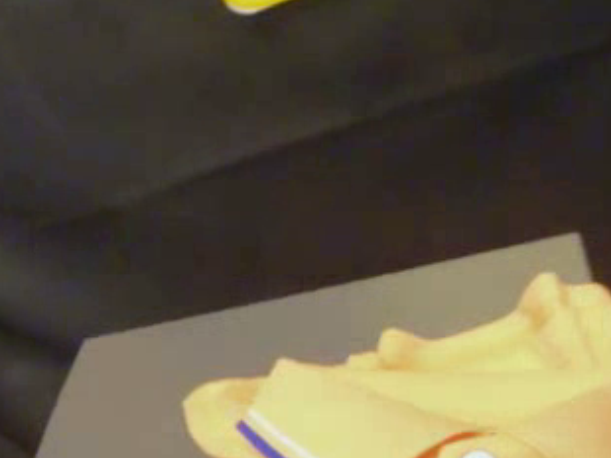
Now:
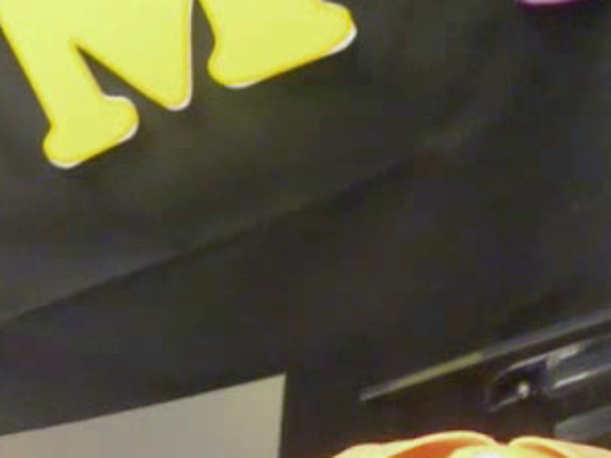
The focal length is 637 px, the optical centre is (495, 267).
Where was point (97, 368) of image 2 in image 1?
[258, 228]
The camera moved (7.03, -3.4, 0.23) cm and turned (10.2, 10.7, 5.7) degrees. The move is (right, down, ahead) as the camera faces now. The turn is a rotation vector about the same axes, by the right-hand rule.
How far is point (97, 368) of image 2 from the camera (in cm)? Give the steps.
Same point in image 1: (258, 228)
Lens distortion: too large to triangulate
Depth ≈ 63.8 cm
